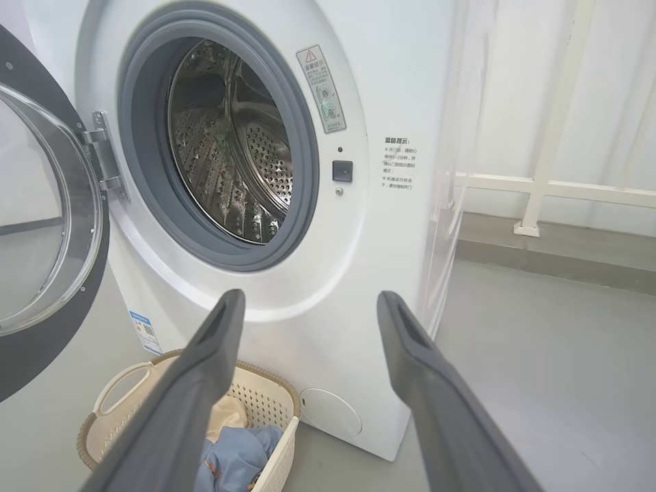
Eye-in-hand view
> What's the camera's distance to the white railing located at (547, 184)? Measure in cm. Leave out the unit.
108.2
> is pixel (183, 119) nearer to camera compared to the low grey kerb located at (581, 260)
Yes.
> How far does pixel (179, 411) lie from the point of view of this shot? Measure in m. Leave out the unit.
0.064
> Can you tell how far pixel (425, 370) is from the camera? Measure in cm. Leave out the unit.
7.5
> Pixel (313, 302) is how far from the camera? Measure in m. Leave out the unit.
0.445
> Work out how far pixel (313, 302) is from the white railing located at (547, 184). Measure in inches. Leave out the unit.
38.2
